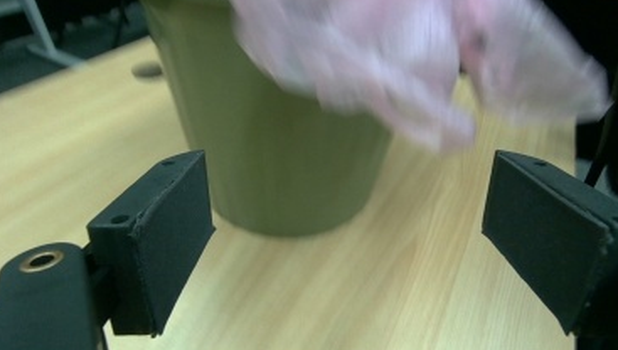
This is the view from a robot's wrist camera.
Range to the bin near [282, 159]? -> 23.2 cm
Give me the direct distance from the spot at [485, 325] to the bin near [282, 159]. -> 18.0 cm
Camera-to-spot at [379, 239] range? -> 30.0 cm
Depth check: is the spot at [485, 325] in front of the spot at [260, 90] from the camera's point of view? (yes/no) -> no
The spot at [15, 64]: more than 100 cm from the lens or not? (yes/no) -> yes
